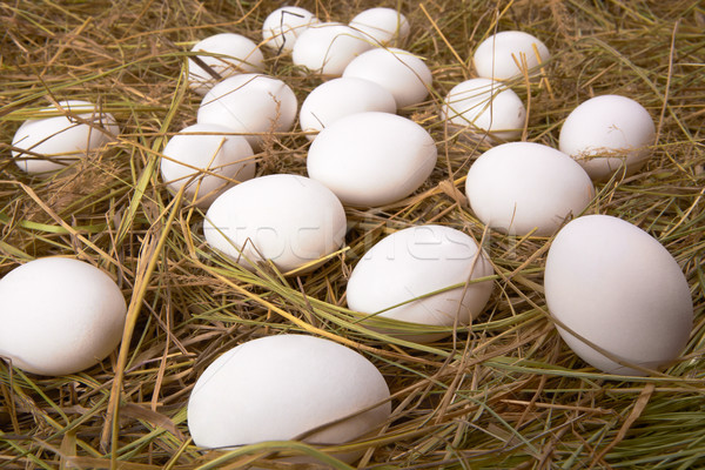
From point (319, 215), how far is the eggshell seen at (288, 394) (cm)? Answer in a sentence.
It comes to 7.6 cm.
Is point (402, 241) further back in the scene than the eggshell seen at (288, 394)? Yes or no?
Yes
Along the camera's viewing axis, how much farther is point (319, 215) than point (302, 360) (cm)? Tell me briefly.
by 4.9 cm
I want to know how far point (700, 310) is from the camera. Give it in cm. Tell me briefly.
Looks like 23.5 cm.
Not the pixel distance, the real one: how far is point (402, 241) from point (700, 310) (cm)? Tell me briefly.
Around 9.9 cm.
